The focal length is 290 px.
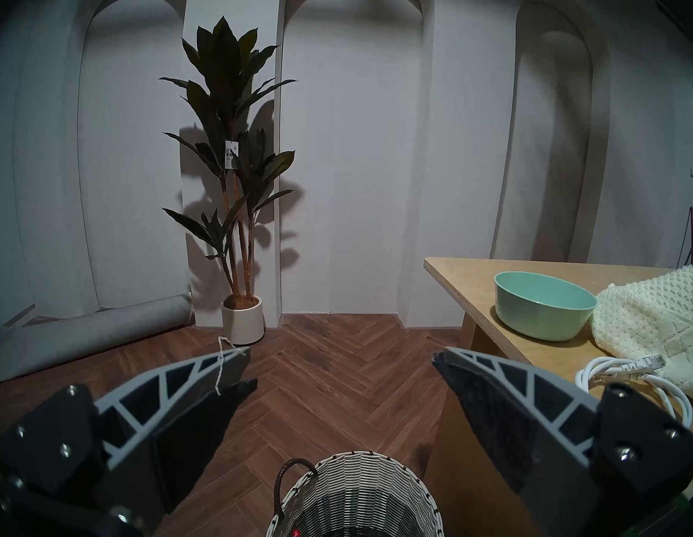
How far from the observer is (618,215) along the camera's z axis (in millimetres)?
1734

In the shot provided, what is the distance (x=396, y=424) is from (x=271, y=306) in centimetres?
98.2

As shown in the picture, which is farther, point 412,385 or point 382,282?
point 382,282

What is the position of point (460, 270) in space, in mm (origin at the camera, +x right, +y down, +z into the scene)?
(209, 4, 524)

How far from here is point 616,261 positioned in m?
1.841

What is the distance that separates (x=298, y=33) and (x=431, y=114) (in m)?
0.866

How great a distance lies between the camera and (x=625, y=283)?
1.638 feet

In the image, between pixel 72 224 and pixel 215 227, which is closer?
pixel 215 227

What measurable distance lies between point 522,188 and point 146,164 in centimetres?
235.5

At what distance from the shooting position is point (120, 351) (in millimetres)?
1391

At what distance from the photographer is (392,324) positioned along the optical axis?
1857mm

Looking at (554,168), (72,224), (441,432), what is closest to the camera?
(441,432)

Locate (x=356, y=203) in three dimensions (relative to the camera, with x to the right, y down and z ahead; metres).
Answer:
(0.061, -0.399, 1.765)

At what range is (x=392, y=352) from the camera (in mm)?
1543

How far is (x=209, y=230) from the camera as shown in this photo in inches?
52.35

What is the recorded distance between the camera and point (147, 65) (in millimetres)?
1405

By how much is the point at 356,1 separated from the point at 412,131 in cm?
80.3

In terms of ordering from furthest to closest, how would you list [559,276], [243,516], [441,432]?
[243,516] → [441,432] → [559,276]

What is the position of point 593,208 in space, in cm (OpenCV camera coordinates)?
(168.3, -41.6, 174.3)

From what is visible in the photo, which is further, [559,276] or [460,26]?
[460,26]

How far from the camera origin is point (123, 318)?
1.441m

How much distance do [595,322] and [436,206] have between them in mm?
1412

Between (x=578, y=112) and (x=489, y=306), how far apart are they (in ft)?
7.303
